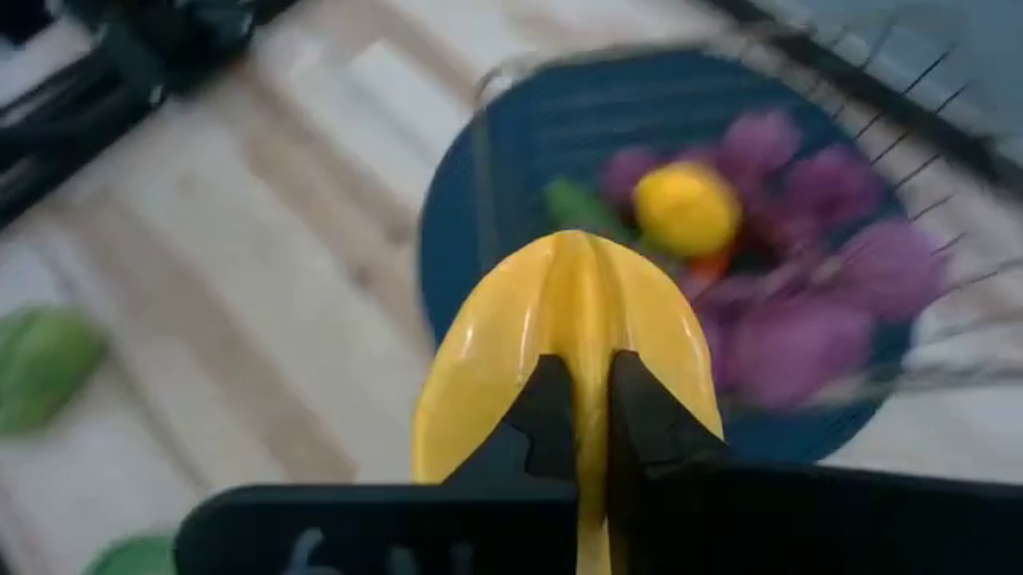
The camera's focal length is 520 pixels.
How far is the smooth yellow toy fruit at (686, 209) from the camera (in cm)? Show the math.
Actual size ≈ 6.4 cm
Edge pixels: (667, 166), (707, 255)
Size in pixels = √((707 - 667)² + (255 - 166)²) = 98 px
Distance = focal length × actual size / size in pixels = 520 × 6.4 / 98 = 34.0 cm
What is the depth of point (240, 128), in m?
0.487
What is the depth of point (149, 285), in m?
0.445
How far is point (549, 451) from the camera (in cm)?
6.5
